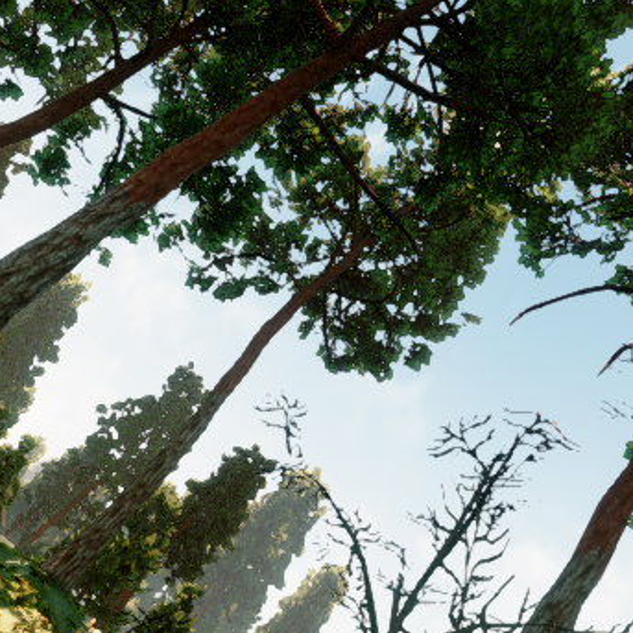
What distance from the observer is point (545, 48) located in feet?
39.4

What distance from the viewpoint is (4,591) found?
12.7 m

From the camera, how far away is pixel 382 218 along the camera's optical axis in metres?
18.9

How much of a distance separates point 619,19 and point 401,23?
17.1 feet

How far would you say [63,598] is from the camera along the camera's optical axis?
49.5 feet

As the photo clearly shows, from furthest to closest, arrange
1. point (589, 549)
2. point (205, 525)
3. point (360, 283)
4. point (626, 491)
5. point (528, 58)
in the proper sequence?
point (205, 525) → point (360, 283) → point (528, 58) → point (626, 491) → point (589, 549)

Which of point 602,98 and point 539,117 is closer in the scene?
point 602,98

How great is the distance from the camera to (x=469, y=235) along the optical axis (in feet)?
91.8

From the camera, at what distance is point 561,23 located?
13360mm

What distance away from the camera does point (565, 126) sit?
12.6 m

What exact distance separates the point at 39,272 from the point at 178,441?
11.2m

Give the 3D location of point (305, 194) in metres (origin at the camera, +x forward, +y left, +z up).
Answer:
(25.92, 0.63, 5.16)

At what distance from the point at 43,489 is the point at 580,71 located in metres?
78.5

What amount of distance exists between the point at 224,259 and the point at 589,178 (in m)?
12.9

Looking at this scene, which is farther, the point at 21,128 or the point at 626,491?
the point at 21,128

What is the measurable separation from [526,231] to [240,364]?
1038 cm

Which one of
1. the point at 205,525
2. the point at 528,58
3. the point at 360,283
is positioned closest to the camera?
the point at 528,58

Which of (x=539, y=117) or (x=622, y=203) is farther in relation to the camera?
(x=622, y=203)

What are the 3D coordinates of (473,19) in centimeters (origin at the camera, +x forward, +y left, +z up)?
(1475, -358, 692)

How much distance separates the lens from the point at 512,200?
49.0 feet

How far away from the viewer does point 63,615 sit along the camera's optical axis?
1468 cm

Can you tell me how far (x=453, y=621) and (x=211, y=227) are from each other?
1167 cm

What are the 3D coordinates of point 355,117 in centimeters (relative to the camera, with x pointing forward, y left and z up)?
(1958, -112, 632)
